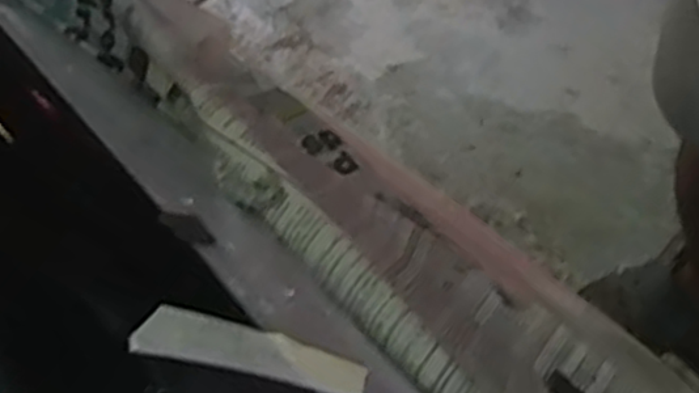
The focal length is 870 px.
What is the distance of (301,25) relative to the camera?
227.0 centimetres

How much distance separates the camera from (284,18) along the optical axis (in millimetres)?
2285

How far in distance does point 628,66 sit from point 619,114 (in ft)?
0.411

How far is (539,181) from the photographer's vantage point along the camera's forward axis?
1963mm

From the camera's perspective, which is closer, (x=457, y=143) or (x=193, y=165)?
(x=193, y=165)

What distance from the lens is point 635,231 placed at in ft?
6.134

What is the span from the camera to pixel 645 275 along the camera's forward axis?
1.081 meters

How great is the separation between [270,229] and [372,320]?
5.1cm

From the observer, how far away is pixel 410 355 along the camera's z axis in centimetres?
29.2

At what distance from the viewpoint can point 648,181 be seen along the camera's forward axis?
75.04 inches

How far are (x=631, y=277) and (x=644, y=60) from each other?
1.059 m

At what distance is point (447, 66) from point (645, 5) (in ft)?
1.645

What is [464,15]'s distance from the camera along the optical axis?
7.226 feet

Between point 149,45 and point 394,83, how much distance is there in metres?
1.832

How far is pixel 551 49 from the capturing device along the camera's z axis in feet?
6.779

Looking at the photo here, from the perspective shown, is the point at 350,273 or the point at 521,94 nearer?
the point at 350,273

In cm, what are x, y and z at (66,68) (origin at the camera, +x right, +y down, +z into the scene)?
(-10.9, -5.0, 35.3)

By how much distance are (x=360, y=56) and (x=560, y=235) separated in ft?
2.267

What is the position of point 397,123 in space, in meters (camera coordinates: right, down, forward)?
(0.119, -0.176, 2.100)

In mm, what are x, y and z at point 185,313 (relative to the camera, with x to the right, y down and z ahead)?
(-47, 34, 258)
